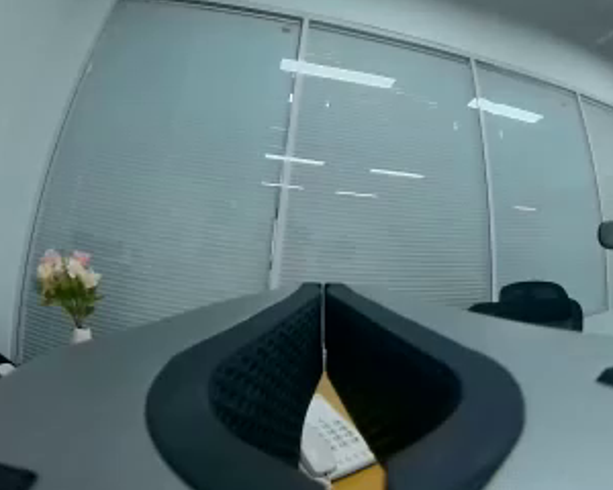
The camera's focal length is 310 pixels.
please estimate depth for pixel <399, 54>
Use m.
Around 1.485 m.
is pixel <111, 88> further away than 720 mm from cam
yes
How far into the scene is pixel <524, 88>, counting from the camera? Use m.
About 1.648 m.
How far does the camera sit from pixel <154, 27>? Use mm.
Pixel <154, 27> sits about 1250 mm away.
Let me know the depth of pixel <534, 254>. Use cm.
159.0 cm from the camera.
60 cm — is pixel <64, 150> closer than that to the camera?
no
